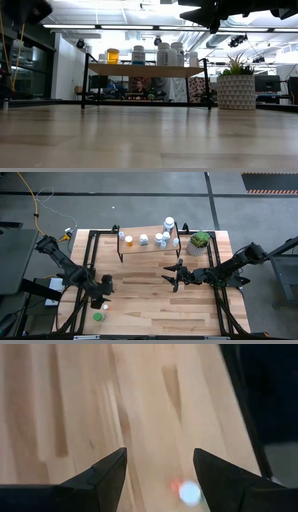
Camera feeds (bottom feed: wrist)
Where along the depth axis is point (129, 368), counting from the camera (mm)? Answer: 297 millimetres.
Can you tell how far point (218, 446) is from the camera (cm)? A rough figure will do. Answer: 29 centimetres.
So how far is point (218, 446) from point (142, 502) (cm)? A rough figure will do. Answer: 17 centimetres.
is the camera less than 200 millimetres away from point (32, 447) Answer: No.
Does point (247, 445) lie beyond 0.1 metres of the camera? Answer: Yes.
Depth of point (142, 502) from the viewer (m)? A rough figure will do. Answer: 0.25 metres.
